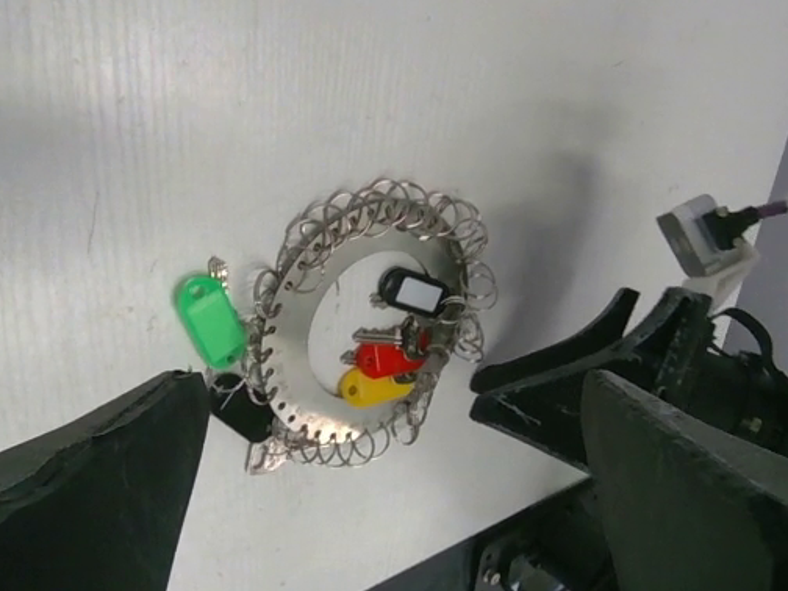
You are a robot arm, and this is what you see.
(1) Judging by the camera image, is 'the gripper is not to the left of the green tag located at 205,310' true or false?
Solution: true
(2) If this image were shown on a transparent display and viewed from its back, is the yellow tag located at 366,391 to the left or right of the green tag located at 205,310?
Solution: left
